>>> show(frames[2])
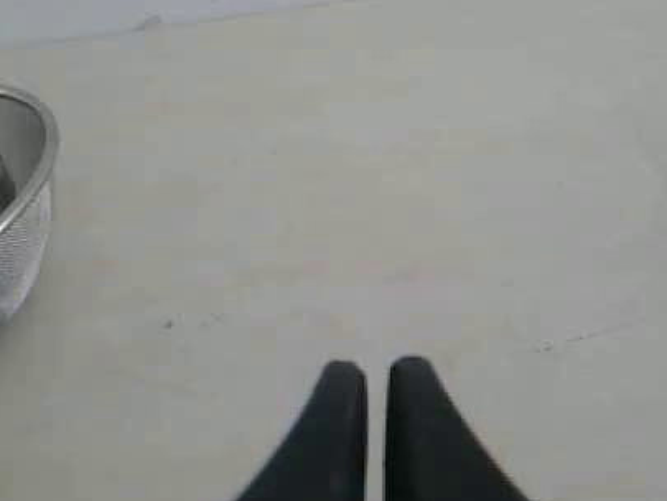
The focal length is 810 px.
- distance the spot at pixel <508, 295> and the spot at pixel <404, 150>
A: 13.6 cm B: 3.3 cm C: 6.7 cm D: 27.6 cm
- A
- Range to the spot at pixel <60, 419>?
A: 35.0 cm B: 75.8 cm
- A
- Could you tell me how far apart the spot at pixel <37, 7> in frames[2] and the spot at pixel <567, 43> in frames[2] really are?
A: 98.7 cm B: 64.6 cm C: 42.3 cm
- C
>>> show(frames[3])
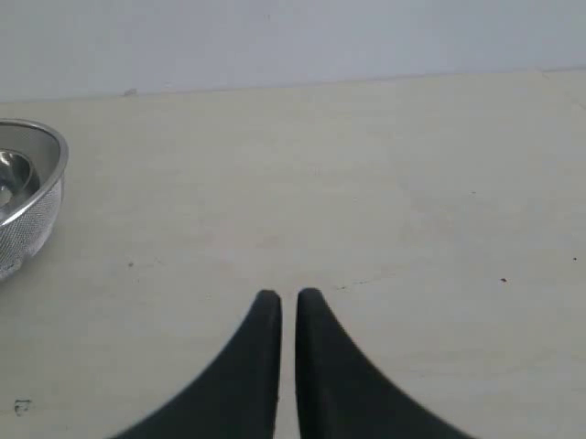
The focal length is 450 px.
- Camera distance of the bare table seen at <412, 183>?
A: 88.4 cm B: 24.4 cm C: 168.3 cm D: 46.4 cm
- D
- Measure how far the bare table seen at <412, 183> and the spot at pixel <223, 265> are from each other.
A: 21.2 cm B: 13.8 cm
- A
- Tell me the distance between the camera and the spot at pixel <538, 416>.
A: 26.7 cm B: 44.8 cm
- A
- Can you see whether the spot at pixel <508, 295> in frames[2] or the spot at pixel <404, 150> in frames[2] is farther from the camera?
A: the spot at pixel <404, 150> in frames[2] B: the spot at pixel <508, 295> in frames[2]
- A
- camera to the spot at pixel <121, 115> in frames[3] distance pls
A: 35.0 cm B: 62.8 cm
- B
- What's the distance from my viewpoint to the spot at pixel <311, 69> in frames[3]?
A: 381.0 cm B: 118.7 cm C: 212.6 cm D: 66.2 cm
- D
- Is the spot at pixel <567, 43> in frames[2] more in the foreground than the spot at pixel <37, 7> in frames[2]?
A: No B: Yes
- B
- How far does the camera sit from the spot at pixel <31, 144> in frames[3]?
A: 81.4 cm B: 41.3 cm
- B
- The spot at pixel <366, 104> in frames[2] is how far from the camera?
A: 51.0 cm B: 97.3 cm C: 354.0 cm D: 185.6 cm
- A
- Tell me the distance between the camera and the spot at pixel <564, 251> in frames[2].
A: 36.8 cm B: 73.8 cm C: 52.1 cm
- A
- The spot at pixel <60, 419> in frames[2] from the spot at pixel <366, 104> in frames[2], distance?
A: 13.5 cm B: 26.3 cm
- B
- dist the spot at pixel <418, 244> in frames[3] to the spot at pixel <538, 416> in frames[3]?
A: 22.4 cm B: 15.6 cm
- B
